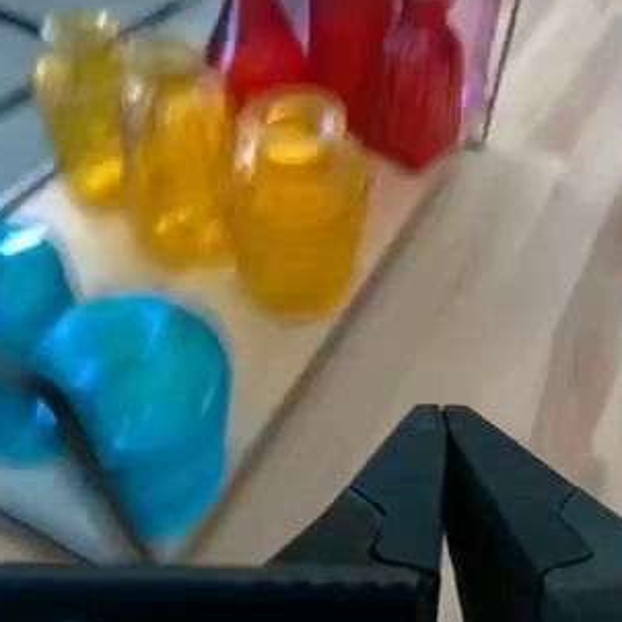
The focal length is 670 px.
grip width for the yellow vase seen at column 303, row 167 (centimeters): 5.7
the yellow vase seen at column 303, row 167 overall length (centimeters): 10.6
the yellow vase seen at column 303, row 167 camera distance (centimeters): 27.8
